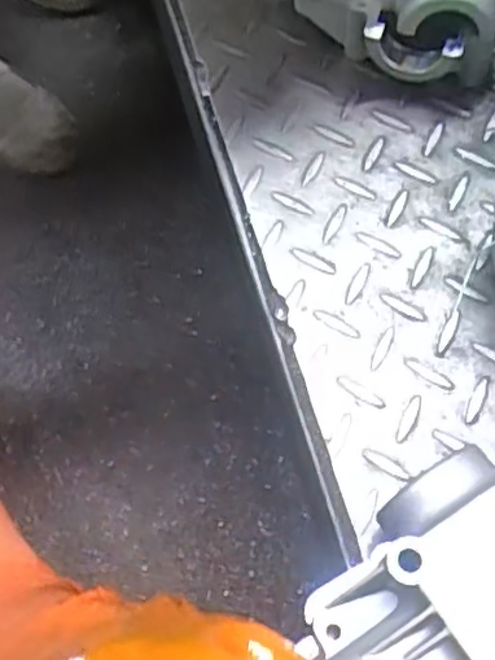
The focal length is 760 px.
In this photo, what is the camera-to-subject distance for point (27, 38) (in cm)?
93.3

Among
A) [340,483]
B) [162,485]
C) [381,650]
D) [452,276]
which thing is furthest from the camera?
[162,485]

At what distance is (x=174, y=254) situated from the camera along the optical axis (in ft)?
2.59

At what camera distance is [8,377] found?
0.73m

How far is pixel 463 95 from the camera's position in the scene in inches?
20.51

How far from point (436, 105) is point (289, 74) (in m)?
0.11

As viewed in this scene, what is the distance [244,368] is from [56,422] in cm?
17.9

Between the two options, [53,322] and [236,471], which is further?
[53,322]

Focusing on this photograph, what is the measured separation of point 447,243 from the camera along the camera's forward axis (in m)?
0.47

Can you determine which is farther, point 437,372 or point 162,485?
point 162,485

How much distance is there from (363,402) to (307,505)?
0.25 m

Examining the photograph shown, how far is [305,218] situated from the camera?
0.49 metres

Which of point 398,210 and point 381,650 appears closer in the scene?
point 381,650

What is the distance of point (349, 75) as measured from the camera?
21.41 inches

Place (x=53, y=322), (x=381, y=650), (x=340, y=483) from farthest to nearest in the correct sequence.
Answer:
(x=53, y=322) → (x=340, y=483) → (x=381, y=650)

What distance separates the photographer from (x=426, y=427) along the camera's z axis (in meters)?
0.42

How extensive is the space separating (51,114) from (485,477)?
2.180 ft

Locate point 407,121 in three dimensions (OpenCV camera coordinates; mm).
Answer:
(108, -139, 520)

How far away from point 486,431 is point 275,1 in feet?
1.15

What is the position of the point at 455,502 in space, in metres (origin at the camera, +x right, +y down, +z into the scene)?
(0.090, 0.074, 0.321)

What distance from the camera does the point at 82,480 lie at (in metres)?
0.68

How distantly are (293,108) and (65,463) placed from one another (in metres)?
0.36

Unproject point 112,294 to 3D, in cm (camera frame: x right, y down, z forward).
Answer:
(-13.5, -3.3, 77.4)
